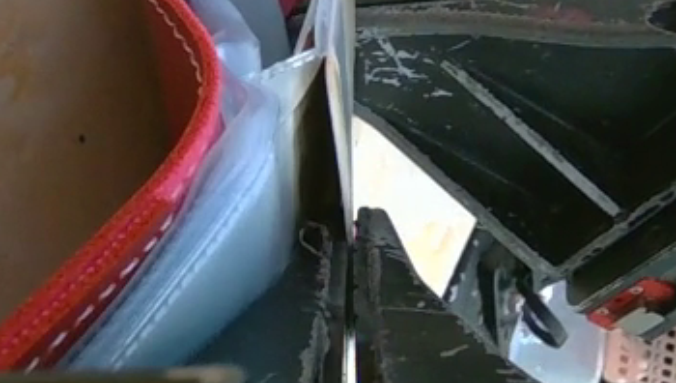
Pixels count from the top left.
- depth of the spot at pixel (x=236, y=223)
Give it in millimeters. Number only.
= 95
- the depth at the spot at pixel (x=447, y=250)? Give it in millimeters. Number only.
= 341
- Estimate the distance from the camera to the spot at pixel (x=190, y=18). Give it in millimeters. Number only.
= 115
- Okay, the spot at pixel (x=470, y=267) versus the spot at pixel (x=232, y=14): which one's closer to the camera?
= spot at pixel (x=232, y=14)
- Which sits further from the lens, the spot at pixel (x=479, y=115) or the spot at pixel (x=271, y=229)?
= spot at pixel (x=479, y=115)
